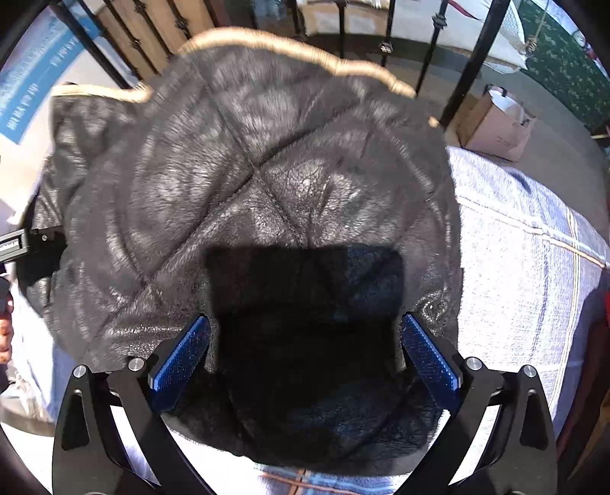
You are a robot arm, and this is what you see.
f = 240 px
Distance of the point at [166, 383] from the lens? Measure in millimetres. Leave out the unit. 62
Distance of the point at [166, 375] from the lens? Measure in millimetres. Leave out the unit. 64
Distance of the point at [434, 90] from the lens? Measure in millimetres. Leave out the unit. 773
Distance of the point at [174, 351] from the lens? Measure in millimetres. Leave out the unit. 76
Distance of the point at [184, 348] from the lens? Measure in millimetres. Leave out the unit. 82
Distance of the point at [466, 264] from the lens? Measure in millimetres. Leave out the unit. 193
